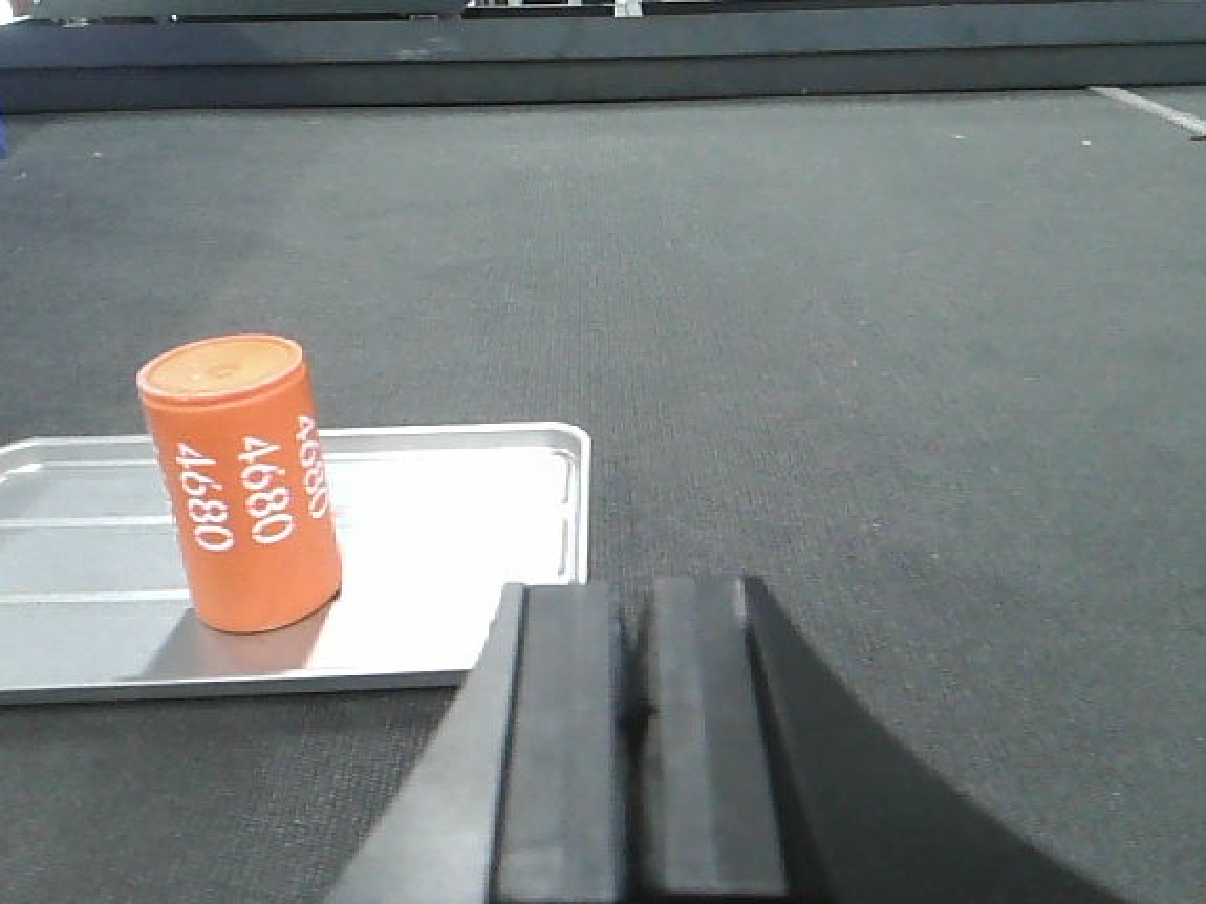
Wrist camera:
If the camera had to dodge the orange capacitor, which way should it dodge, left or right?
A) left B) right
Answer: B
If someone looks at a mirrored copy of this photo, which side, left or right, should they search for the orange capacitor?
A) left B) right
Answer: B
